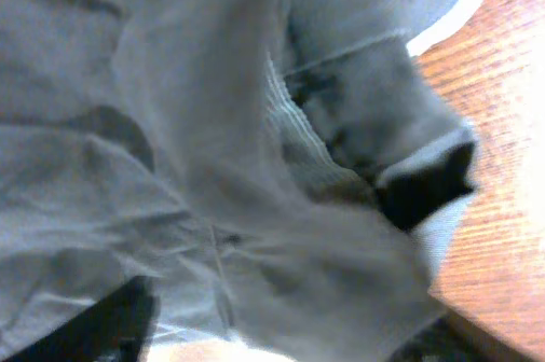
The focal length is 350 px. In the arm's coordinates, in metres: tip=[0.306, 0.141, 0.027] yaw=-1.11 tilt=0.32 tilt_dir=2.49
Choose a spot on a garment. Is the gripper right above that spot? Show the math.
Garment: at (123, 142)
Where the gripper would land: (284, 252)
Offset right in the picture ≈ -0.053 m
Offset up in the picture ≈ 0.028 m
Picture right, in the arm's axes = (cos(yaw), sin(yaw)) = (cos(-1.11), sin(-1.11)) = (0.445, -0.896)
Picture up, in the arm's axes = (-sin(yaw), cos(yaw)) = (0.896, 0.445)
Move = offset right × picture right + offset up × picture up = -0.053 × (0.445, -0.896) + 0.028 × (0.896, 0.445) = (0.002, 0.060) m
New position = tip + move = (0.306, 0.141) + (0.002, 0.060) = (0.308, 0.201) m
Length of the move = √(0.002² + 0.060²) = 0.060 m
Lined up (within 0.02 m)? 0.060 ≥ 0.02, so no
